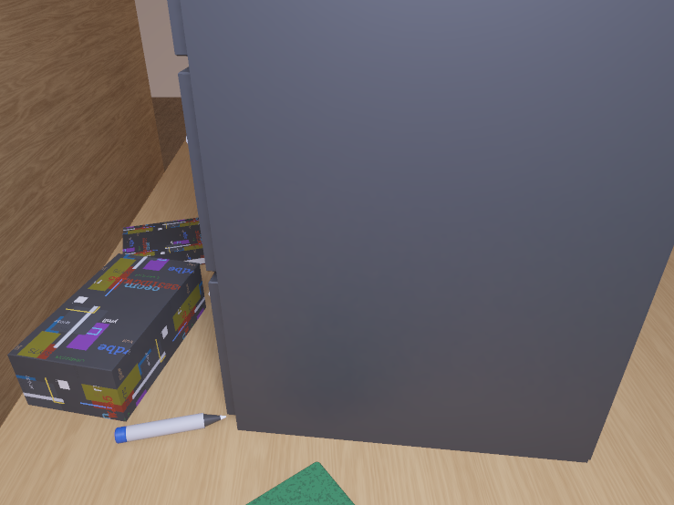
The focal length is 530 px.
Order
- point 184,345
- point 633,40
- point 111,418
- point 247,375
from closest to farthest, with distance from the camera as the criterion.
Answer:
1. point 633,40
2. point 247,375
3. point 111,418
4. point 184,345

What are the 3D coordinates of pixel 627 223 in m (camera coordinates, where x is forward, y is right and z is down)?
(0.331, 0.183, -0.018)

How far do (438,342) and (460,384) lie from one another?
0.046 m

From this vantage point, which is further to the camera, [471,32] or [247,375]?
[247,375]

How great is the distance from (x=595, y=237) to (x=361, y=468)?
0.260 m

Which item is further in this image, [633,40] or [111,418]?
[111,418]

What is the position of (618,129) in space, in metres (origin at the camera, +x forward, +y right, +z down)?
(0.303, 0.163, -0.071)

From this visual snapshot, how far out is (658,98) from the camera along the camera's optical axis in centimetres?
29.2

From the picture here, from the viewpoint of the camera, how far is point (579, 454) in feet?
1.446

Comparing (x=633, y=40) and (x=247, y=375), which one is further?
(x=247, y=375)

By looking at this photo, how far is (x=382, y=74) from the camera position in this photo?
302 millimetres

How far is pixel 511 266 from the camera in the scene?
1.170 ft

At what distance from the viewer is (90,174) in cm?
134.4

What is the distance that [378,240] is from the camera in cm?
35.8

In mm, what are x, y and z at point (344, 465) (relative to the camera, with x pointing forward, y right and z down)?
(442, 6, 179)

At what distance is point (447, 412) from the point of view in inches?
17.06

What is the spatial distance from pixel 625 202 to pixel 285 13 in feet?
0.763

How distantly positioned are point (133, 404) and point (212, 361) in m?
0.088

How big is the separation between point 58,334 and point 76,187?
886mm

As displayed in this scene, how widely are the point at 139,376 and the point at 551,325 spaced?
1.193 feet

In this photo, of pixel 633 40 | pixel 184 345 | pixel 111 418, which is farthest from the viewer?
pixel 184 345

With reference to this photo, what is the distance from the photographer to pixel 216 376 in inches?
20.91

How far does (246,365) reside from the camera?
1.416 feet
